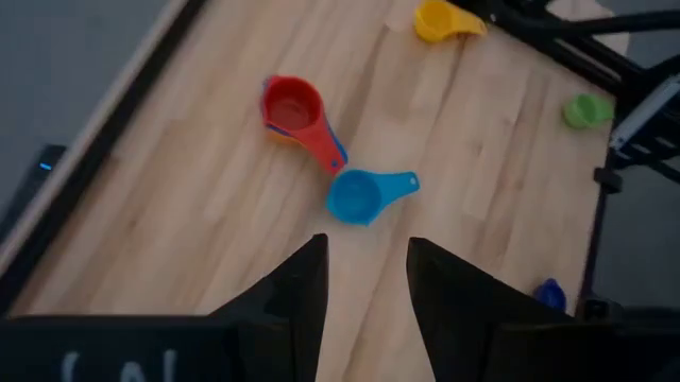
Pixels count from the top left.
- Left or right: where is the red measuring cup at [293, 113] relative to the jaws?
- Left.
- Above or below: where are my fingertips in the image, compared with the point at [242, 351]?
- Above.
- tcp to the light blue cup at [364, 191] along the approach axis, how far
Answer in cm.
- ~35 centimetres.
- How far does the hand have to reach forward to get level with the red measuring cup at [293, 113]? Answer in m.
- ~0.39 metres.
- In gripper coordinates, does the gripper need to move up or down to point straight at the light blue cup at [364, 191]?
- Down.
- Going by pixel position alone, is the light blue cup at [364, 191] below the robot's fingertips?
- No.
